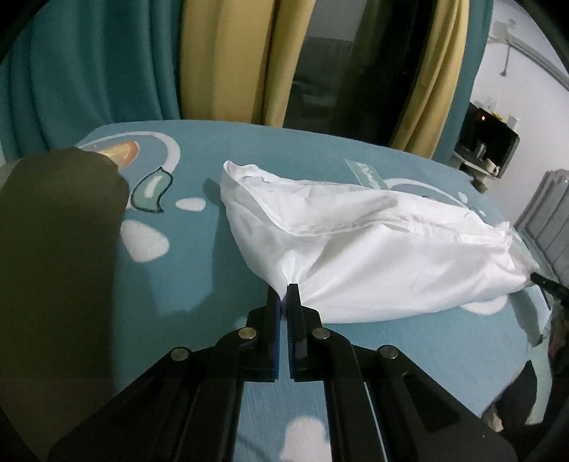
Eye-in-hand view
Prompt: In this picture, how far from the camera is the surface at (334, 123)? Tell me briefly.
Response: That's 108.3cm.

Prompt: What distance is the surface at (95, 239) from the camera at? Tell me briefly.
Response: The surface at (95, 239) sits about 13.2cm away.

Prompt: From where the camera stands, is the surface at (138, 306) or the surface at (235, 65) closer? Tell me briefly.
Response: The surface at (138, 306), by the look of it.

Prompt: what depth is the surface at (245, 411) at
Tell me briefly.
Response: Its depth is about 10.5cm.

